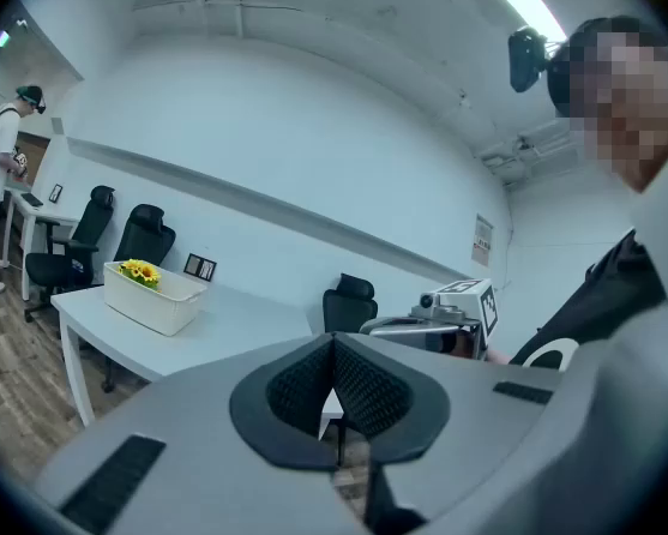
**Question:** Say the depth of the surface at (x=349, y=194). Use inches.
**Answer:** It's roughly 50.3in from the lens.

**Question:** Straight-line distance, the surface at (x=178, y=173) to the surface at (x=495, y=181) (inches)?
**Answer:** 142.8in or so.

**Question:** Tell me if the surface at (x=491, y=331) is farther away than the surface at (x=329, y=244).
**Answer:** No.

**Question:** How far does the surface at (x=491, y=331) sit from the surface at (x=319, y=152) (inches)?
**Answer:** Somewhere around 55.9in.

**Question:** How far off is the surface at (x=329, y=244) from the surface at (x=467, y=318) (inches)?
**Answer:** roughly 49.9in

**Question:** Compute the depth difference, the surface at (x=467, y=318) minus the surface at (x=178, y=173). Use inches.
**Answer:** -33.8in, approximately.

